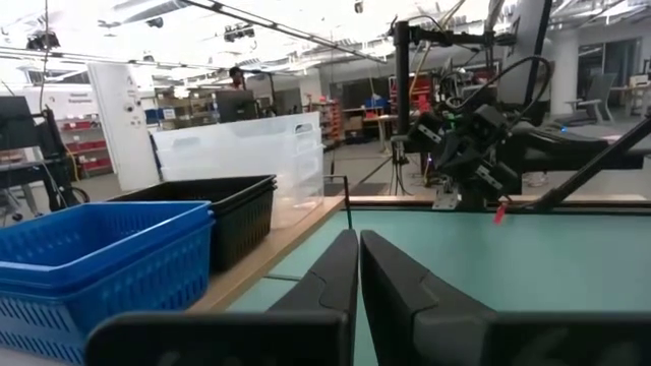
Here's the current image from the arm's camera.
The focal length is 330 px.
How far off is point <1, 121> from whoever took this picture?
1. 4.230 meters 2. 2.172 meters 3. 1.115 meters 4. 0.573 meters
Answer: 2. 2.172 meters
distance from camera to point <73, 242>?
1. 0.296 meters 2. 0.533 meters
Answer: 1. 0.296 meters
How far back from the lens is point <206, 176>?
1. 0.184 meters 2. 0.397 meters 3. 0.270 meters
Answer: 2. 0.397 meters
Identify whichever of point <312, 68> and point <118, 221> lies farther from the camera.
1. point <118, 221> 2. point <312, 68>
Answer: 2. point <312, 68>
